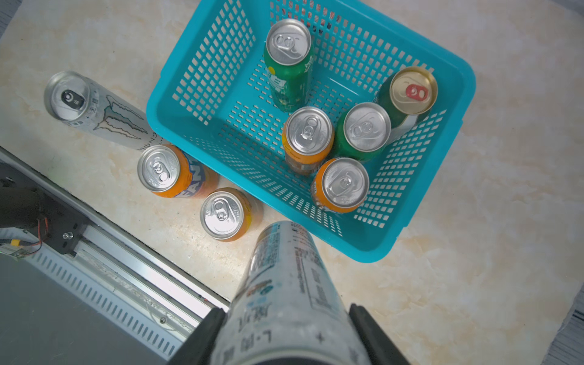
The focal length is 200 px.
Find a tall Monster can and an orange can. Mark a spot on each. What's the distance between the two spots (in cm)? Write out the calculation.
Tall Monster can: at (80, 103), depth ≈ 22.7 cm
Orange can: at (173, 174), depth ≈ 24.8 cm
Difference across the image ≈ 11.7 cm
Depth difference = 24.8 - 22.7 = 2.1 cm
Total distance = √(difference across the image² + depth difference²) = √(11.7² + 2.1²) = 11.9 cm
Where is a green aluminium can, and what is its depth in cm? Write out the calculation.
Position in the image: (289, 50)
Opposite edges: (267, 70), (314, 59)
Apparent size = √((314 - 267)² + (70 - 59)²) = 48 px
True size ≈ 6.0 cm
Depth = focal length · true size / apparent size = 200 · 6.0 / 48 = 25.0 cm
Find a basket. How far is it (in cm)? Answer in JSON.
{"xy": [211, 110], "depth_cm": 34.0}
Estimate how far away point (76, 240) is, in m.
0.359
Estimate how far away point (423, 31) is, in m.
0.354
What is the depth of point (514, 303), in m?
0.328
